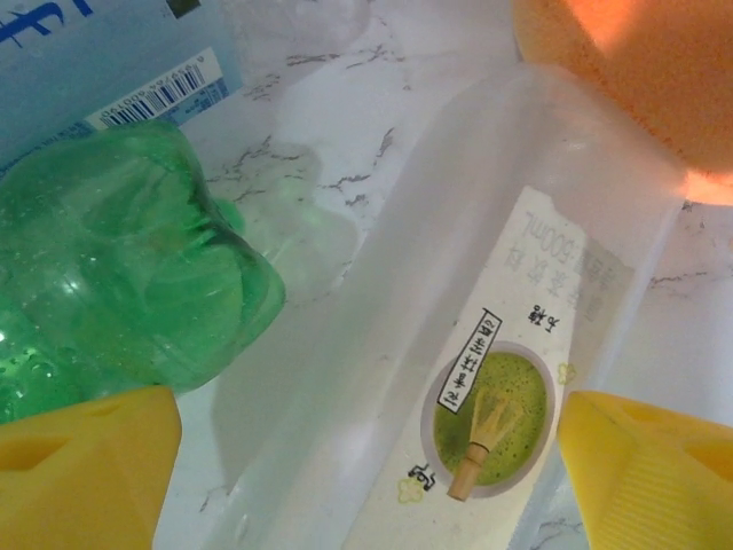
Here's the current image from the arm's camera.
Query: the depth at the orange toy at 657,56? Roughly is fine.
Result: 9 cm
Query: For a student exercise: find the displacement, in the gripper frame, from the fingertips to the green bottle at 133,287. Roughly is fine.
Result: 5 cm to the left / 3 cm up / 1 cm forward
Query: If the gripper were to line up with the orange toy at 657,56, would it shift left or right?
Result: Right
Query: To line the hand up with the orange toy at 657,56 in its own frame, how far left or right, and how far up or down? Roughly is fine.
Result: 6 cm to the right / 7 cm up
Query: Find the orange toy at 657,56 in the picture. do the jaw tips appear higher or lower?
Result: Lower
